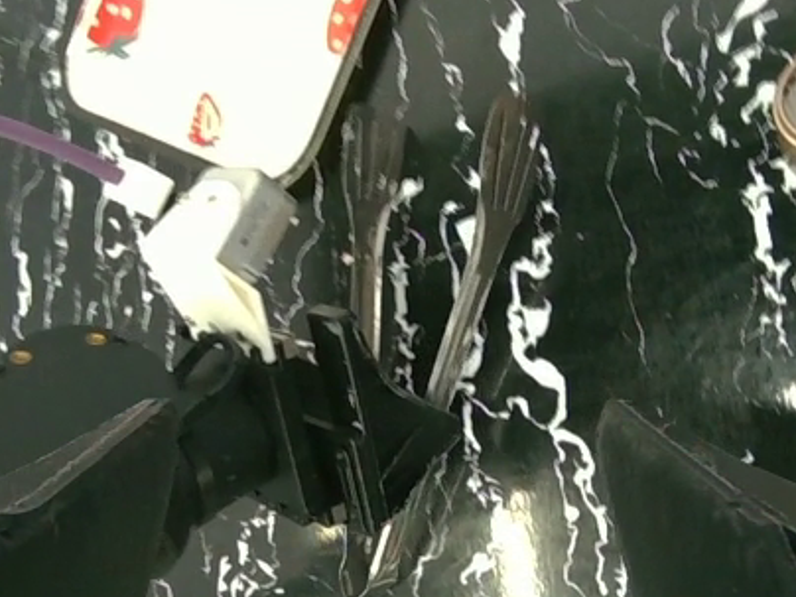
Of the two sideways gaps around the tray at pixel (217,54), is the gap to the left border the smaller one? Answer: Yes
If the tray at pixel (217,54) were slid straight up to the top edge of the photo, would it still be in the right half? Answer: No
